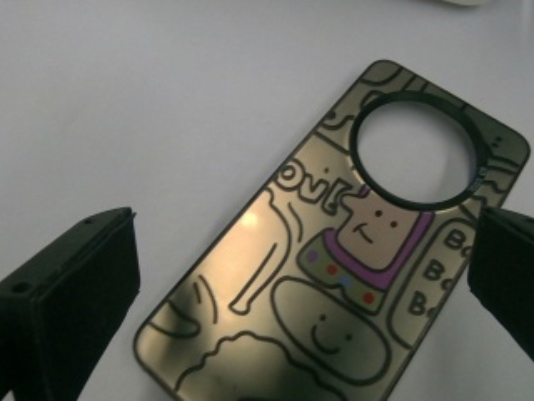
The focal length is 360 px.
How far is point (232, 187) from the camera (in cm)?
15.1
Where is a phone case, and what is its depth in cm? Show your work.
Location: (292, 319)
Endpoints: (261, 190), (424, 333)
Size in the image = √((424 − 261)² + (333 − 190)²) = 217 px
True size ≈ 7.7 cm
Depth = focal length × true size / size in the image = 360 × 7.7 / 217 = 12.8 cm
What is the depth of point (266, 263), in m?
0.131
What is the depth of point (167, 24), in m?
0.185
